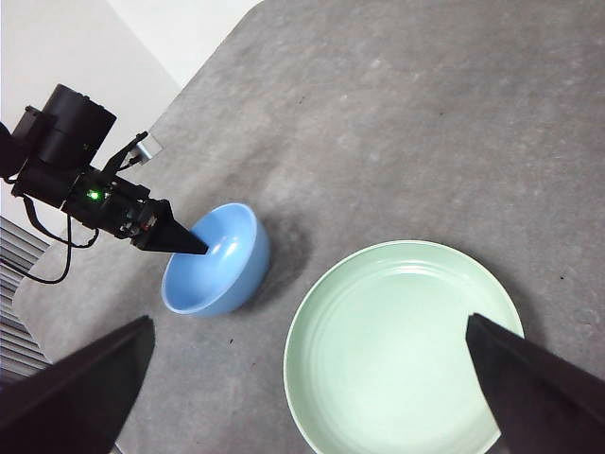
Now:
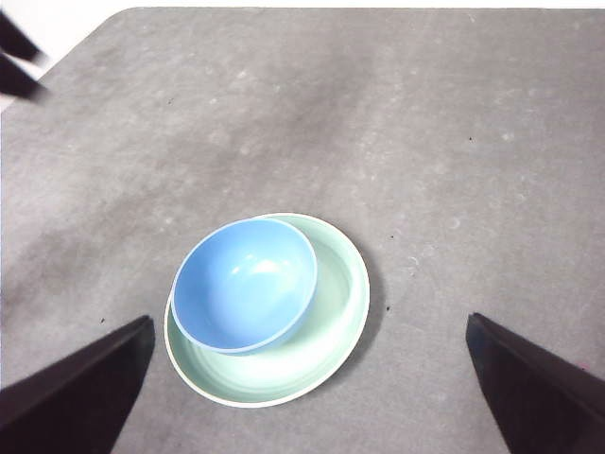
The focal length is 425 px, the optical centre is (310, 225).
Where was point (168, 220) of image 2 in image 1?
[294, 237]
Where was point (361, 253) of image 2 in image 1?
[516, 300]
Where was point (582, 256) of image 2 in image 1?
out of view
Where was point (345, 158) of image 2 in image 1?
[498, 165]
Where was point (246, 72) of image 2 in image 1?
[381, 59]
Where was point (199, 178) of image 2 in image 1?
[326, 188]
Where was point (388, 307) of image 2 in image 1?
hidden
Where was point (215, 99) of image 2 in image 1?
[345, 95]
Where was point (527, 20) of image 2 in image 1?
out of view
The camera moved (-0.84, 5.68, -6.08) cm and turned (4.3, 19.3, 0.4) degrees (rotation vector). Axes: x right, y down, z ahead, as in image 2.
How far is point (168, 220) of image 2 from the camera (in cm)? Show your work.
In image 1: (294, 237)
Lens distortion: small
Corrected for the turn = (294, 237) rotated by (-4.3, -19.3, -0.4) degrees = (143, 272)
Parallax in y = 272 − 220 = 52 px
Pixels from centre = 272 − 225 = 47 px
Depth = (focal length × move down − pixels from centre × move ahead) / parallax = (425 × 5.68 − 47 × (-6.08)) / 52 = (2414 − (-285.76)) / 52 = 2699.76 / 52 = 51.9 cm
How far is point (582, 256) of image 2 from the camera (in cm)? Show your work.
In image 1: out of view, so can't triangulate
Estimated depth ≈ 39.2 cm
